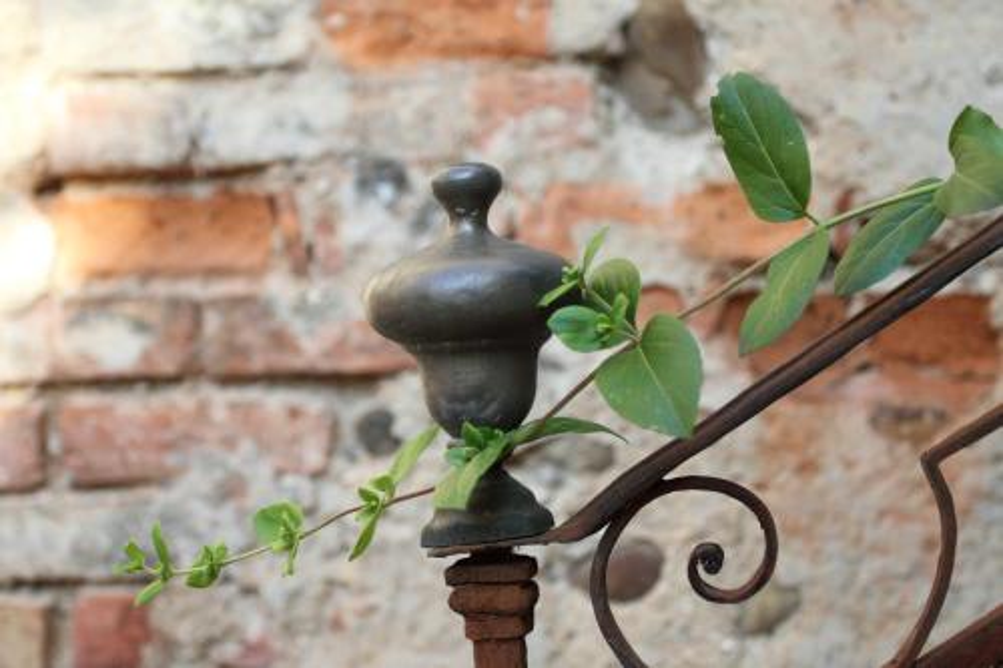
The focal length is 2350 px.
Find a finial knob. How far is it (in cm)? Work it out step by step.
Location: (468, 191)
Edge pixels: (438, 199), (500, 181)
Apparent span = sqrt((500 - 438)^2 + (199 - 181)^2) = 65 px
True span: about 3.5 cm
Depth = focal length * true span / apparent span = 2350 * 3.5 / 65 = 126.5 cm
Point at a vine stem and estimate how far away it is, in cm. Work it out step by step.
Location: (592, 374)
Edge pixels: (153, 572), (935, 187)
Apparent span = sqrt((935 - 153)^2 + (572 - 187)^2) = 872 px
True span: about 45.7 cm
Depth = focal length * true span / apparent span = 2350 * 45.7 / 872 = 123.2 cm
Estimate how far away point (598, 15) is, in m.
1.847
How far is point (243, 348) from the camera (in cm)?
185.0
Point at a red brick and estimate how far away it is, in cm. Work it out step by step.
Location: (185, 434)
Edge pixels: (61, 438), (336, 426)
Apparent span = sqrt((336 - 61)^2 + (438 - 426)^2) = 275 px
True span: about 21.7 cm
Depth = focal length * true span / apparent span = 2350 * 21.7 / 275 = 185.4 cm
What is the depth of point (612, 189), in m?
1.838
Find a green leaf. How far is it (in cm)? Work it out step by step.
Location: (763, 147)
Edge pixels: (733, 75), (795, 219)
Apparent span = sqrt((795 - 733)^2 + (219 - 75)^2) = 157 px
True span: about 8.1 cm
Depth = focal length * true span / apparent span = 2350 * 8.1 / 157 = 121.2 cm
